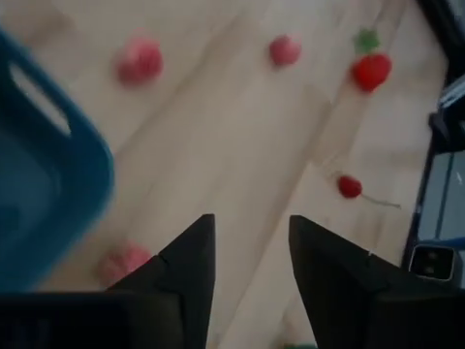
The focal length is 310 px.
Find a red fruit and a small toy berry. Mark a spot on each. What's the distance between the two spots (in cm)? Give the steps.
Red fruit: pixel (371, 69), depth ≈ 36.2 cm
Small toy berry: pixel (285, 48), depth ≈ 28.1 cm
Gap in the image plane ≈ 11.7 cm
Depth gap = 36.2 − 28.1 = 8.1 cm
Distance = √(gap in the image plane² + depth gap²) = √(11.7² + 8.1²) = 14.2 cm
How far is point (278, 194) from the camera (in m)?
0.273
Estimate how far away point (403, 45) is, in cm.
46.1
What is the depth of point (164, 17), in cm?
22.9
